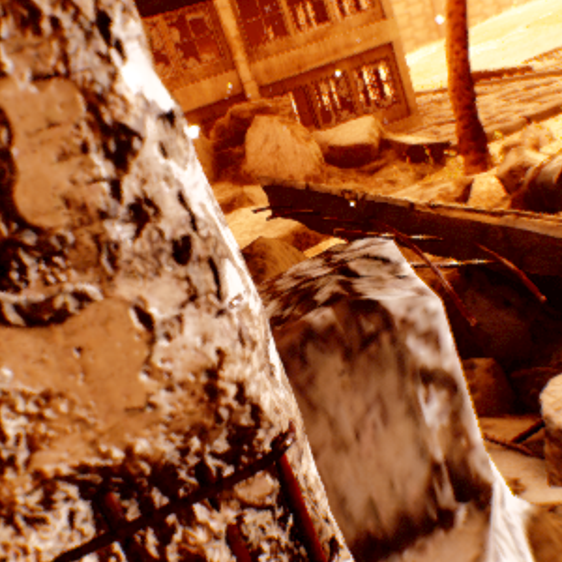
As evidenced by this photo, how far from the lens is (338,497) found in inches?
65.9

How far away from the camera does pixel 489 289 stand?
4.63m

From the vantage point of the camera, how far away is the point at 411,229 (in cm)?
467

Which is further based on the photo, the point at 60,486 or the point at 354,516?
the point at 354,516

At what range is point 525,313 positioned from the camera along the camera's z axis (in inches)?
178

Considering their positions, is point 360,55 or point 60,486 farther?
point 360,55

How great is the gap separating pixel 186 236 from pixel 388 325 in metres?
1.01

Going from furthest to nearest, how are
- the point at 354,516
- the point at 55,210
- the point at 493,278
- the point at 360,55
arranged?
1. the point at 360,55
2. the point at 493,278
3. the point at 354,516
4. the point at 55,210

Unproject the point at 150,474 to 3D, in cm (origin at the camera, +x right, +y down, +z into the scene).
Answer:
(-17, 25, 79)

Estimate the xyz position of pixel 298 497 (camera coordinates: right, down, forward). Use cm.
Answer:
(3, 31, 88)

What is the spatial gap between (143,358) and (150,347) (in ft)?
0.05

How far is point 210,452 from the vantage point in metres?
0.81

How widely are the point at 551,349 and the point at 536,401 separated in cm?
52

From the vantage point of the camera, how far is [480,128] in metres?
11.2

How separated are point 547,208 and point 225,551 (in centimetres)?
534

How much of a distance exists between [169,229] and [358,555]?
1.31 m

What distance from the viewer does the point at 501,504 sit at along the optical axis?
1.71m

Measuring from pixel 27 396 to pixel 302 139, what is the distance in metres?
12.4

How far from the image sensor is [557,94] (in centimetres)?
1630

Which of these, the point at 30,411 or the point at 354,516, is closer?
the point at 30,411

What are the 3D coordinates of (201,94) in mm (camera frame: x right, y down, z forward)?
(-2308, -5458, 17380)

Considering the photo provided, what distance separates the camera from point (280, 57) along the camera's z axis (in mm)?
17736

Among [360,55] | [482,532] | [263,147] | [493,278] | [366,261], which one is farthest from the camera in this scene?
[360,55]
